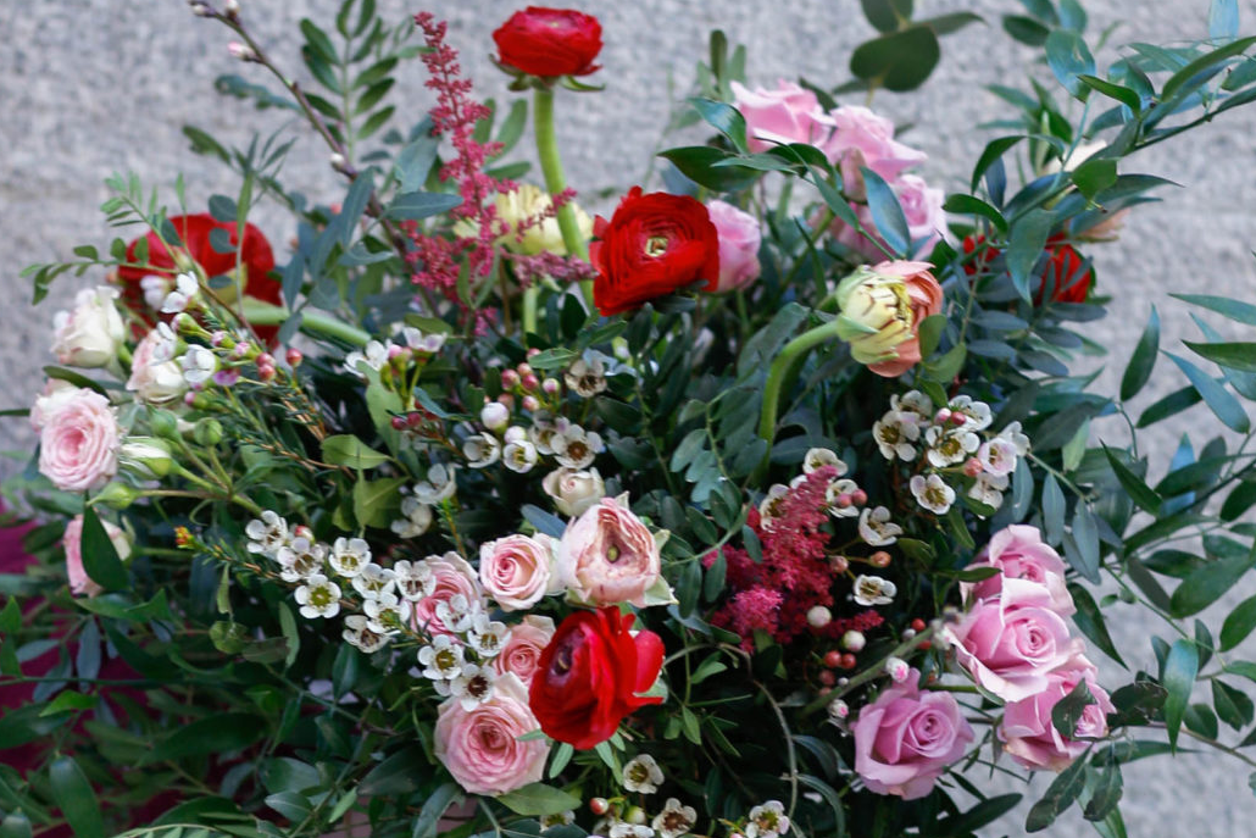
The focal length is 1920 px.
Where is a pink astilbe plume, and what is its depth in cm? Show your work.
Position in the image: (455, 172)
Edge pixels: (444, 23), (455, 293)
Apparent size = sqrt((455 - 444)^2 + (293 - 23)^2) = 270 px
Physical size: about 8.6 cm
Distance from the camera = focal length * physical size / apparent size = 1920 * 8.6 / 270 = 61.2 cm
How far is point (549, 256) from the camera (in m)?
0.635
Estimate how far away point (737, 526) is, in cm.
58.0
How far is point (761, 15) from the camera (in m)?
0.928
